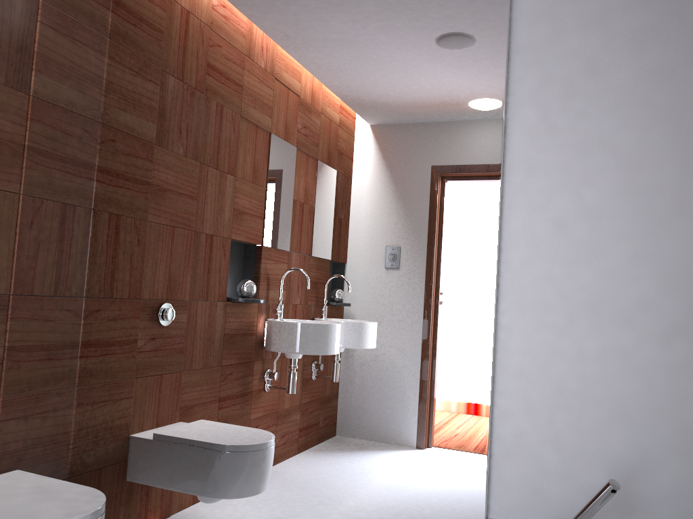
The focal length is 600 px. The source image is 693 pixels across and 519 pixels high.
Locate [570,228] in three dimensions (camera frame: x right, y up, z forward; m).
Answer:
(0.59, 0.08, 1.58)

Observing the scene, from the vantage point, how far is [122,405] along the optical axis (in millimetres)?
2039

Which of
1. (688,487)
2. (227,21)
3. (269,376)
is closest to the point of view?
(688,487)

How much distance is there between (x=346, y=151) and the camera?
181 cm

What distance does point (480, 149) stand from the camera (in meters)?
1.66

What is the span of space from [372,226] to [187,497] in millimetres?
1048

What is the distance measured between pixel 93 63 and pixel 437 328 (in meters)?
1.54

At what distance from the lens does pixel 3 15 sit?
5.97ft

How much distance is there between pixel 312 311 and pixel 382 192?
0.41m

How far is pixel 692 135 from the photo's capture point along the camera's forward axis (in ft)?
4.89

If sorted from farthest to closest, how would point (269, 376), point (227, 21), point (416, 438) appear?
point (227, 21)
point (269, 376)
point (416, 438)

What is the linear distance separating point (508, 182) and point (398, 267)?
0.38 meters

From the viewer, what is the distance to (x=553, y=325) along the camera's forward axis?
1572mm

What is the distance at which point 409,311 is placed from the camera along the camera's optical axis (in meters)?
1.70

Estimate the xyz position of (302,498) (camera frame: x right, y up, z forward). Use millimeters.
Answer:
(-131, -705, 1769)

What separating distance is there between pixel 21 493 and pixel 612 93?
1882 mm

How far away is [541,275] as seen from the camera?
159 centimetres

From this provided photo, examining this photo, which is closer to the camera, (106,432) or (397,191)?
(397,191)

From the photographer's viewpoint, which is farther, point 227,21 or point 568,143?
point 227,21

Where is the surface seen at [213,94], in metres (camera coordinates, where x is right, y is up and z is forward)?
(-0.45, 0.55, 2.01)

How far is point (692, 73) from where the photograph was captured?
150 centimetres

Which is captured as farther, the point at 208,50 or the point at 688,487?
the point at 208,50

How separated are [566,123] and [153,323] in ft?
4.69
